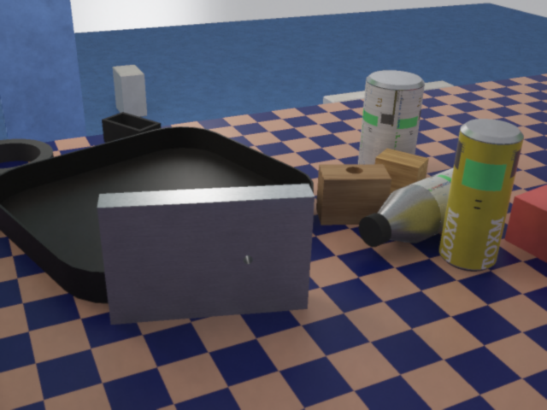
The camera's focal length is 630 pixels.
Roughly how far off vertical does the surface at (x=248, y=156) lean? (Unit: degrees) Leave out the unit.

0

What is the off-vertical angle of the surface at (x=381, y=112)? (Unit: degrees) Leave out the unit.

0

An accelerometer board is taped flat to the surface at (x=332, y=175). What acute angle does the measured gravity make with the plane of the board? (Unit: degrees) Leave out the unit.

88

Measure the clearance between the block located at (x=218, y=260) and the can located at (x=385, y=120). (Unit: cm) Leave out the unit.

24.1

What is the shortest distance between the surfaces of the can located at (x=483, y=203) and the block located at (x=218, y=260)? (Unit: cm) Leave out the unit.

14.7

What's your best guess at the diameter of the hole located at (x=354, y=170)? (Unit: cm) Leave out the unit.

1.8

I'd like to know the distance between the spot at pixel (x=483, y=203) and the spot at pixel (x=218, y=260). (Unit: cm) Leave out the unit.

23.8

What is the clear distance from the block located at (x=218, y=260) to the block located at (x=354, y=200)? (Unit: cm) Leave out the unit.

12.4

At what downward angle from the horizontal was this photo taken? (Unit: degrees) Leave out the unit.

28

